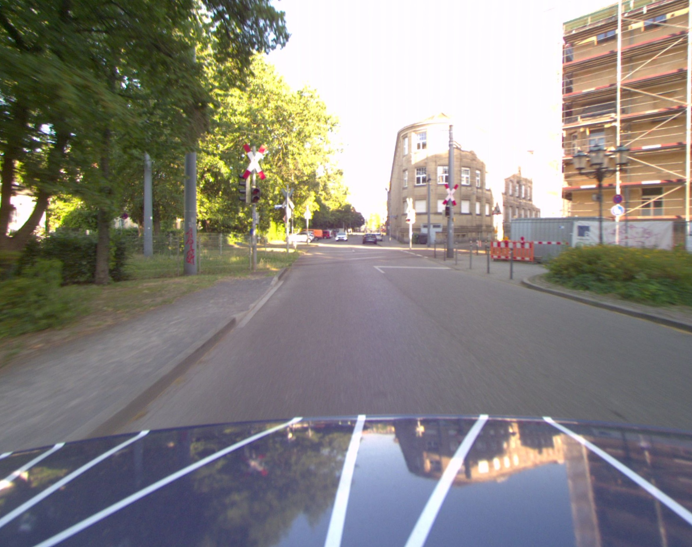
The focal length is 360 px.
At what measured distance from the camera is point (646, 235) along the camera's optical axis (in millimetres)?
13212

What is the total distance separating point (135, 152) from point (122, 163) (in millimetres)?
400

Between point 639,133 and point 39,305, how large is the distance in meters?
26.7

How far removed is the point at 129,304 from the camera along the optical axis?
755 cm

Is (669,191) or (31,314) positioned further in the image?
(669,191)

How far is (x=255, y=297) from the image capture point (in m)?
9.31

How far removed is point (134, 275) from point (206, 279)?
130 inches

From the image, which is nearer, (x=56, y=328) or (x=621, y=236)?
(x=56, y=328)

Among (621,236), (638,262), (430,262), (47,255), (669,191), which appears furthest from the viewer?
(669,191)

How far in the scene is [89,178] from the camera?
19.8 feet

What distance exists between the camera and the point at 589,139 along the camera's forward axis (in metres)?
21.0

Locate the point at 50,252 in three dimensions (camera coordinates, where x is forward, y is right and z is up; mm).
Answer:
(9173, -7168, 584)

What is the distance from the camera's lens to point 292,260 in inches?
707

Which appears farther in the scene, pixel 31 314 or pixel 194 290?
pixel 194 290

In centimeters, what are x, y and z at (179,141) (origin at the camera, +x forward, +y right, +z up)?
(595, -276, 222)

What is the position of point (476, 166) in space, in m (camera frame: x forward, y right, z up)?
(45.96, 17.52, 14.32)

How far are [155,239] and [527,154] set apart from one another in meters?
62.2

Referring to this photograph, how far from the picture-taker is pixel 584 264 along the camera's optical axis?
30.1 ft

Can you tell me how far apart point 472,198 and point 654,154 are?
85.9ft

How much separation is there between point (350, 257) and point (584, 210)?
1590cm

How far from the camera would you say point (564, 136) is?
75.9 feet

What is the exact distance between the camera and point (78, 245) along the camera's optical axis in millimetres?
9652

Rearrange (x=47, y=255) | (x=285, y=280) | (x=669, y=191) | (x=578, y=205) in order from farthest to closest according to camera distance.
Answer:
(x=578, y=205) → (x=669, y=191) → (x=285, y=280) → (x=47, y=255)
